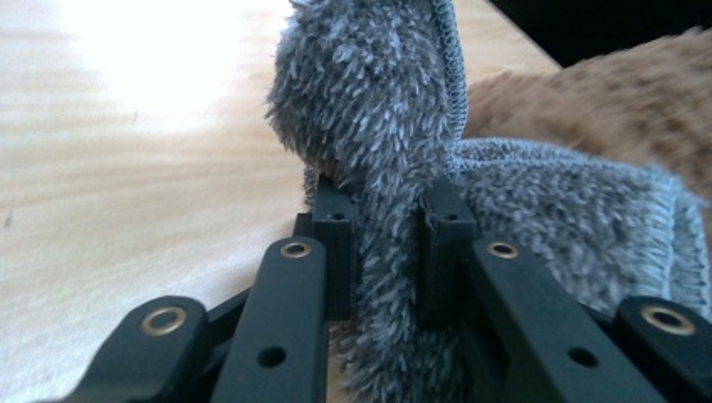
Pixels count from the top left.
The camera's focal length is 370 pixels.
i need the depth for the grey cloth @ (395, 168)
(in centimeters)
Estimated at 9.4 centimeters.
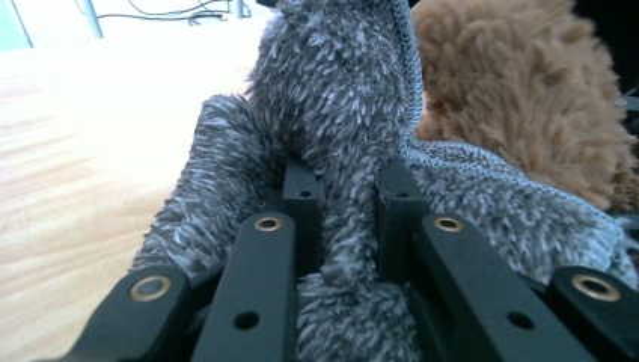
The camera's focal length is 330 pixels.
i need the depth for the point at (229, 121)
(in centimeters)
Estimated at 11.9 centimeters.
